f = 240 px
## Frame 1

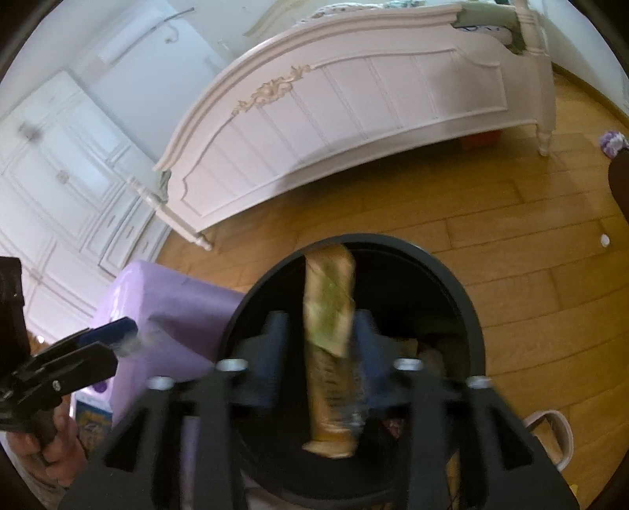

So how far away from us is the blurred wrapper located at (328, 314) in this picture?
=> 4.7 inches.
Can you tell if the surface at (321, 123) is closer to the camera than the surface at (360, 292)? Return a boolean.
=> False
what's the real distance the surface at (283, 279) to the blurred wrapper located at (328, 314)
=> 7.2 inches.
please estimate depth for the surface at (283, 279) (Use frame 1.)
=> 11.7 inches.
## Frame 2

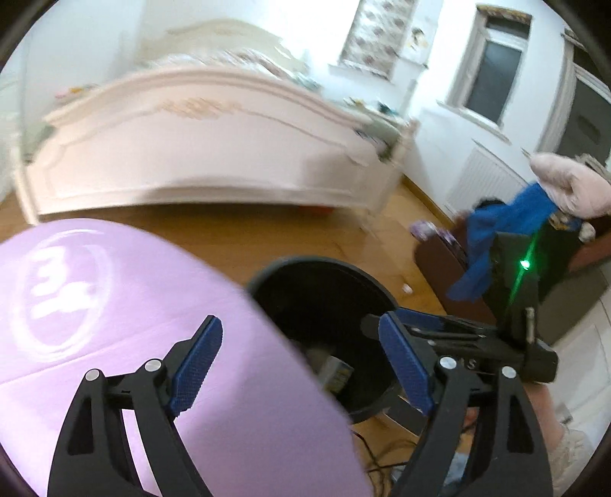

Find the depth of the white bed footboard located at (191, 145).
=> 29.8 inches.
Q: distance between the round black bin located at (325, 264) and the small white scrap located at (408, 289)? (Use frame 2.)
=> 33.7 inches.
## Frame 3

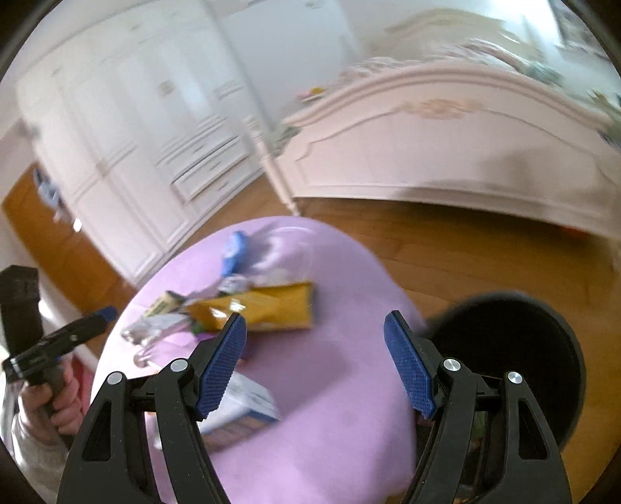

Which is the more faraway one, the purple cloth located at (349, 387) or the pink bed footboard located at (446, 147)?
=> The pink bed footboard.
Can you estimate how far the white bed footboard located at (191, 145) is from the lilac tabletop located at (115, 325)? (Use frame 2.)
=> 32.1 inches.
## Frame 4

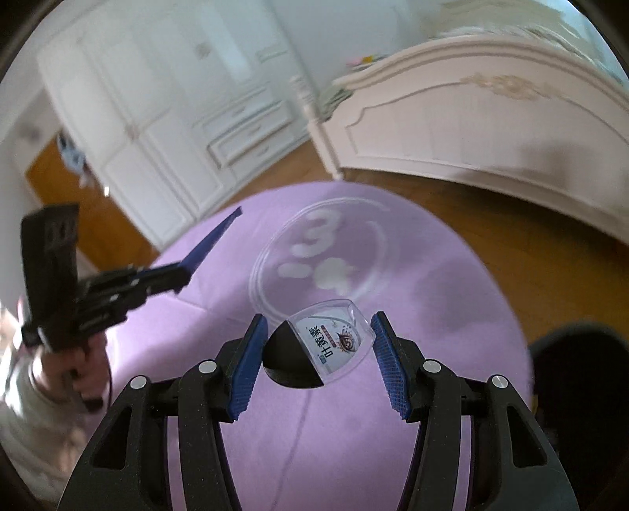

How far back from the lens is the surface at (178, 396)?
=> 2.5 inches.
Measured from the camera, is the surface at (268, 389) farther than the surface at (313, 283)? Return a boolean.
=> False
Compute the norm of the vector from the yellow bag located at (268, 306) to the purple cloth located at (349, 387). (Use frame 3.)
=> 4.5 inches.
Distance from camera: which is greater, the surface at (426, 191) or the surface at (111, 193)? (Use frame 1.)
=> The surface at (111, 193).
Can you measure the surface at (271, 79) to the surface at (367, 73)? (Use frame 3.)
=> 61.3 inches.
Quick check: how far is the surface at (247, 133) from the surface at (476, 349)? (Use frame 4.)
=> 90.4 inches.
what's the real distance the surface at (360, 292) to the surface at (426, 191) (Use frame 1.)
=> 26.4 inches.
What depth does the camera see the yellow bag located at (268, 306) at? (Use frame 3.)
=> 9.3 inches.
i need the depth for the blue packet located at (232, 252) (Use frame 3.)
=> 14.1 inches.
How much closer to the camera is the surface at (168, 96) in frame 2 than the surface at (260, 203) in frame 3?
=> 53.4 inches.
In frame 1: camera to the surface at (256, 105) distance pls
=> 27.3 inches.
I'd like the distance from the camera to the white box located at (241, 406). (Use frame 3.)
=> 5.9 inches.
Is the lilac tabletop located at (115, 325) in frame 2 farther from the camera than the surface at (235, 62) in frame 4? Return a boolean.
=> False
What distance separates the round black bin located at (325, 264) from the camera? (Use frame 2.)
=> 16.7 inches.
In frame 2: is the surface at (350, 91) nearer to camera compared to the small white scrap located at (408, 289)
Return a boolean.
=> False
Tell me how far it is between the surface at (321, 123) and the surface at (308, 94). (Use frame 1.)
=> 4.5 inches.
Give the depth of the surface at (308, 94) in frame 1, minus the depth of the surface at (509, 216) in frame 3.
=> -7.4 inches.
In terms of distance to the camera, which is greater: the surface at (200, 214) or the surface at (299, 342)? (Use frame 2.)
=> The surface at (200, 214).
